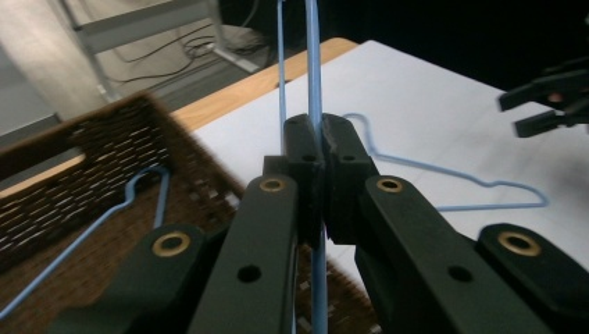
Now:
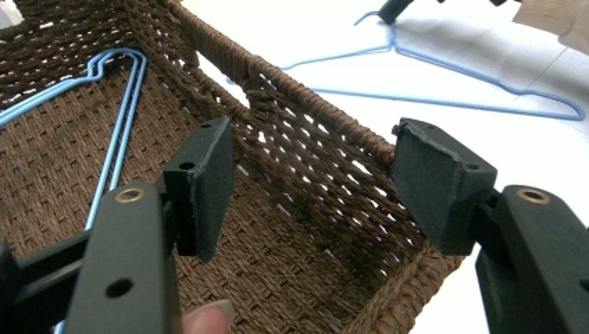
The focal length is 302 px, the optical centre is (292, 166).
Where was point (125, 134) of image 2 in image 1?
hidden
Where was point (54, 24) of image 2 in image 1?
[105, 157]
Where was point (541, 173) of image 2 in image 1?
hidden
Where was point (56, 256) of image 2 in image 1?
on the gripper
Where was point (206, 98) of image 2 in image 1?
hidden
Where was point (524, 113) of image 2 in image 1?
[499, 208]
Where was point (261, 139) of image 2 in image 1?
hidden
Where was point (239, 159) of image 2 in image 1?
hidden
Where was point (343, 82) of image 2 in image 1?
hidden
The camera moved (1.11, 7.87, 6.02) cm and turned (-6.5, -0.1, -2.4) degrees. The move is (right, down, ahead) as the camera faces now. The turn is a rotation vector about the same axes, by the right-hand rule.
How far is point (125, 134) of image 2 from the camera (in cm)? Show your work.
In image 1: hidden, so can't triangulate
Estimated depth ≈ 28.0 cm
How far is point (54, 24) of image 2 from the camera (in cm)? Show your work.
In image 1: (105, 157)
Lens distortion: small
Corrected for the turn = (105, 157) rotated by (6.5, 0.1, 2.4) degrees = (105, 115)
Parallax in y = 115 - 24 = 91 px
Pixels from centre = 115 - 166 = -51 px
Depth = (focal length · move down - pixels from centre · move ahead) / parallax = (302 · 7.87 - (-51) · 6.02) / 91 = (2376.74 - (-307.02)) / 91 = 2683.76 / 91 = 29.5 cm
